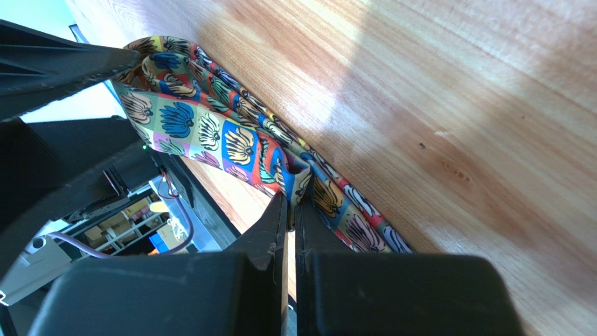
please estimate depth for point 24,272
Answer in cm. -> About 76.0 cm.
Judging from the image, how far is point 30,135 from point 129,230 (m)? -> About 5.080 m.
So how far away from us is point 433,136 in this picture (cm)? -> About 8.2 cm.
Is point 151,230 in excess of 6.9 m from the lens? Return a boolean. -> False
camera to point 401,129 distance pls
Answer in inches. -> About 3.5 in.
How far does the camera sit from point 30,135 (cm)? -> About 17.4 cm.
